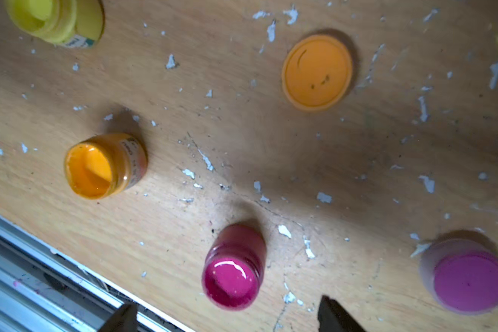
the magenta paint jar located at (233, 269) depth: 130 millimetres
the yellow jar located at (105, 162) range from camera: 135 millimetres
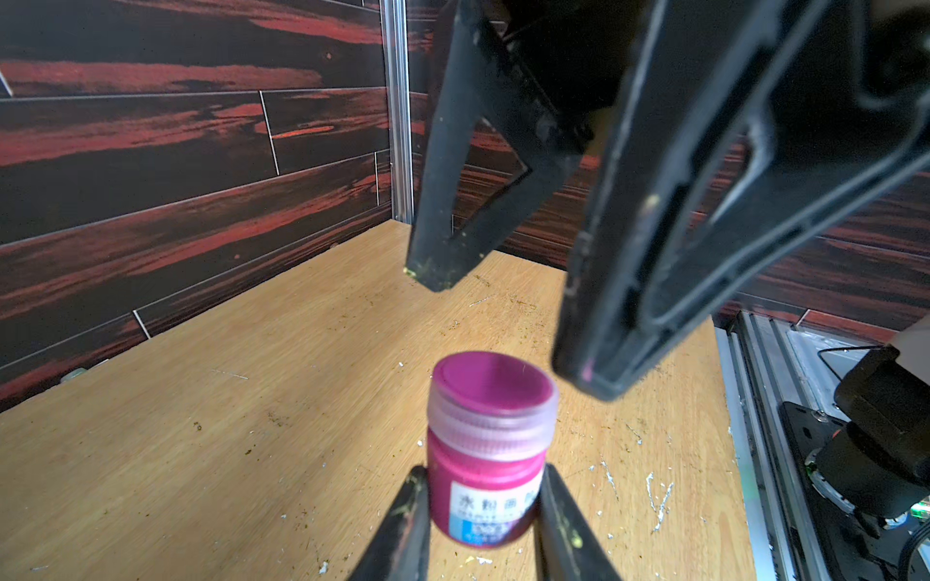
the magenta paint jar depth: 70 millimetres
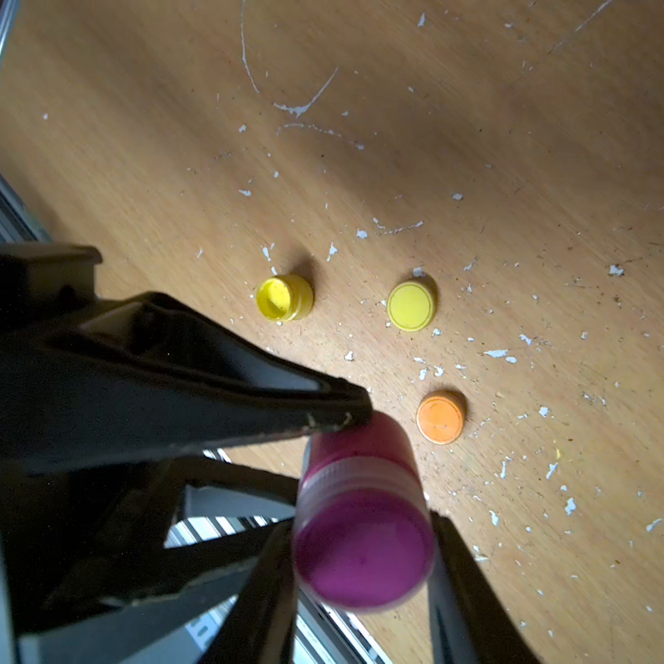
the paint jar located at (364, 545) depth: 72 millimetres
